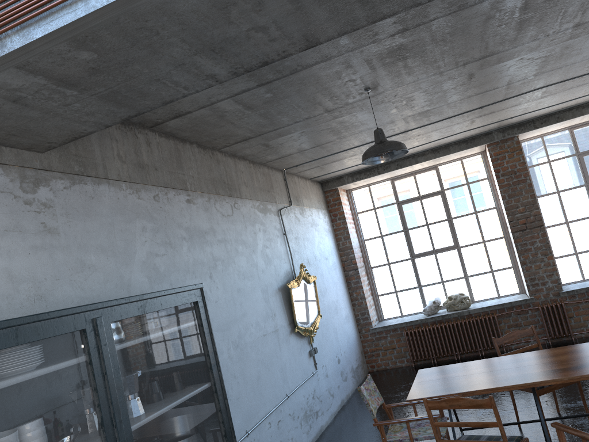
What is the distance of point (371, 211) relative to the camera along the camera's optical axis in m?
10.9

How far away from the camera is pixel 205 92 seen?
14.5ft

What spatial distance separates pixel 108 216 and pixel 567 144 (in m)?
8.81

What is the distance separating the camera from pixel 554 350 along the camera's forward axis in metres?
4.95

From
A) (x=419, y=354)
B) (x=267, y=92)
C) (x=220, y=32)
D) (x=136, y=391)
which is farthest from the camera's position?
(x=419, y=354)

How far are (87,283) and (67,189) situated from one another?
2.31 feet

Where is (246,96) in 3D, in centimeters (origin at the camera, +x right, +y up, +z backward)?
(-45, 115, -475)

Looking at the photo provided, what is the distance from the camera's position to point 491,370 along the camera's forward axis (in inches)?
189

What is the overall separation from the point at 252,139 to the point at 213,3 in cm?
395

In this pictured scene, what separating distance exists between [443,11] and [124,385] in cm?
348

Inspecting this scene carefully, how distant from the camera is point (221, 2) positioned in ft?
7.37

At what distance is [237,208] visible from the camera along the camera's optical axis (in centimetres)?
634

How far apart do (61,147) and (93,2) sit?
194 cm

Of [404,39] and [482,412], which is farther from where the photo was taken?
[482,412]

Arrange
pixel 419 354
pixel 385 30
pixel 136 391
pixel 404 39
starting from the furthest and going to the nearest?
pixel 419 354, pixel 404 39, pixel 385 30, pixel 136 391

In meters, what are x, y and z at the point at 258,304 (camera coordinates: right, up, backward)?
(-0.44, -1.01, -6.21)

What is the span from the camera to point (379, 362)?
1000cm

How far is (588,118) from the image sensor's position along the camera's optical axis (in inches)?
364

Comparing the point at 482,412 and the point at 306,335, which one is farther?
the point at 306,335

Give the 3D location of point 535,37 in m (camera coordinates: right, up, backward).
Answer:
(2.36, 1.80, -4.99)

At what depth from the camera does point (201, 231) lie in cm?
536

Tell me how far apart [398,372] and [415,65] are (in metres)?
6.29
